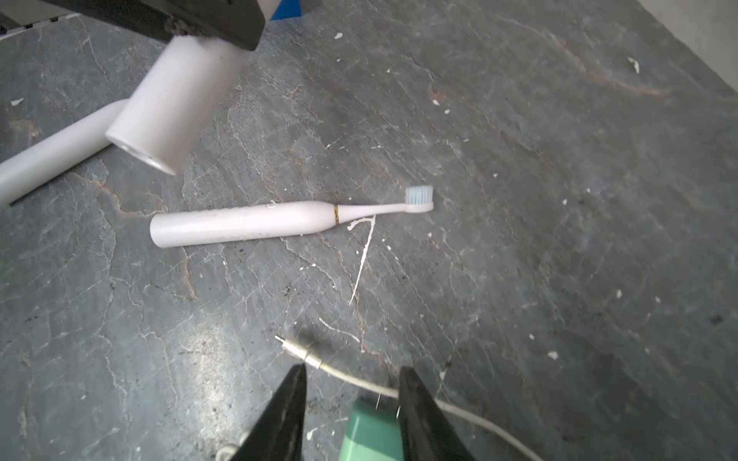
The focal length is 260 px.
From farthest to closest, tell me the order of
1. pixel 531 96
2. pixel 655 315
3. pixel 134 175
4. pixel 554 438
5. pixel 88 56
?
pixel 88 56
pixel 531 96
pixel 134 175
pixel 655 315
pixel 554 438

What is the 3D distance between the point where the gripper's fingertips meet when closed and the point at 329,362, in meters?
0.091

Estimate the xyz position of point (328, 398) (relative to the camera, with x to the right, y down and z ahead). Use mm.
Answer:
(-18, 103, 171)

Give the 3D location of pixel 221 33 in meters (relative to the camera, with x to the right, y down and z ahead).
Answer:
(-0.055, -0.076, 0.106)

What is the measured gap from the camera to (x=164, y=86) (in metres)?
0.100

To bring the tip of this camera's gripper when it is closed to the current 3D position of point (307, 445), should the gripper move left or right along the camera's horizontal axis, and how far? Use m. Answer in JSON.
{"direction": "left", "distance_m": 0.031}

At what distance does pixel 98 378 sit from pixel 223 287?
95 millimetres

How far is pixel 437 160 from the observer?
0.226m

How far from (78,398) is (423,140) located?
1.022ft

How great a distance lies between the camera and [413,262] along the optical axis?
0.651ft

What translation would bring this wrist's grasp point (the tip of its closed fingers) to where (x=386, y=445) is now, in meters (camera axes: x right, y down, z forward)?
(0.017, 0.059, 0.046)

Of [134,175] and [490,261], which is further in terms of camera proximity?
[134,175]

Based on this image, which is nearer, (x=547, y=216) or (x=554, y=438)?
(x=554, y=438)

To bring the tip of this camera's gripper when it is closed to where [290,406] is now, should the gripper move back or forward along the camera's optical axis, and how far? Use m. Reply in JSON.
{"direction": "back", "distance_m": 0.022}

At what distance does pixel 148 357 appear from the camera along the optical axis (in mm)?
179

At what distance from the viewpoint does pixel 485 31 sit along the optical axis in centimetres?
27.7

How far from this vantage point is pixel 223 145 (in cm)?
23.4

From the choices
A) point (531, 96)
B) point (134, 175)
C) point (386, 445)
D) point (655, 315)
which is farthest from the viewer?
point (531, 96)

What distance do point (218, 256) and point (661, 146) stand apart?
389 mm

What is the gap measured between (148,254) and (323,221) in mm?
140

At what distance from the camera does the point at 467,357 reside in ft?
0.581

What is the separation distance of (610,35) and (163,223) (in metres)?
0.457

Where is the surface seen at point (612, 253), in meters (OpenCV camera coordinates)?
(0.199, 0.016, 0.199)

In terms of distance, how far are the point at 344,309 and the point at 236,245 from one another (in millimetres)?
96

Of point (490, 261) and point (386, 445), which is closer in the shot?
point (386, 445)

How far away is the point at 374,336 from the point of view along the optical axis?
0.597 ft

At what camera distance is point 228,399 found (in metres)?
0.171
